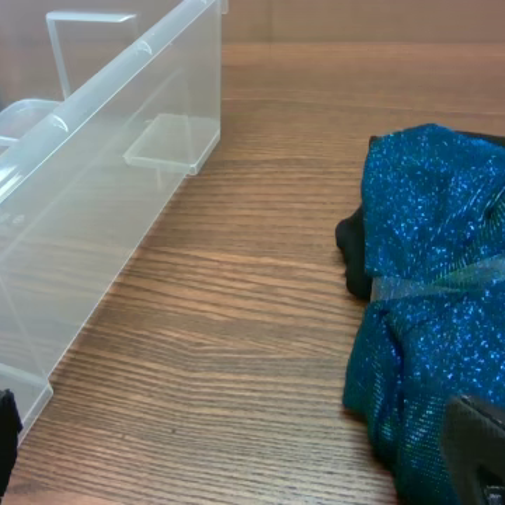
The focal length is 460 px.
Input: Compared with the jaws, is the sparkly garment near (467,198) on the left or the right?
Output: right
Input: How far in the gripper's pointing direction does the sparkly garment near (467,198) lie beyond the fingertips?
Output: about 129 millimeters
